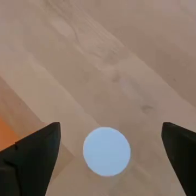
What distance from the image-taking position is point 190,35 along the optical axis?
9.43 inches

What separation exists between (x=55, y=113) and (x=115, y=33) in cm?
13.4

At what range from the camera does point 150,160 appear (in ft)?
0.67

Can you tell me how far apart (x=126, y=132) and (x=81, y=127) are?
5.4cm

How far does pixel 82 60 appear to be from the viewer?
23.3 cm

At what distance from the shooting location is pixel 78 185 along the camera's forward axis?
0.650 feet

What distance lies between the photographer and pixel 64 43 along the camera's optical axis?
239 millimetres

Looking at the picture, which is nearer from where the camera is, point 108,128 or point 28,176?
point 28,176

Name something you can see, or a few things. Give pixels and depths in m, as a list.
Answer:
- pill bottle [107,151]: 0.203 m

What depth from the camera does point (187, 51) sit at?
0.770ft

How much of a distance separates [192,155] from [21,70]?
21.8 cm

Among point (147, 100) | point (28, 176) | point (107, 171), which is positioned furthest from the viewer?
point (147, 100)

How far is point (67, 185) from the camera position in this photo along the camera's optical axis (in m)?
0.20

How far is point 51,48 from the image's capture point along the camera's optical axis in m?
0.24

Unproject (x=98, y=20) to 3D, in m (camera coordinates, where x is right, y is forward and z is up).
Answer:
(0.001, 0.246, 0.108)

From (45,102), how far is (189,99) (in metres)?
0.18

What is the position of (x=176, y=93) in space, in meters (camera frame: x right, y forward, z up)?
(0.098, 0.222, 0.006)

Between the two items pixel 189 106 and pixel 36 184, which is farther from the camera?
pixel 189 106
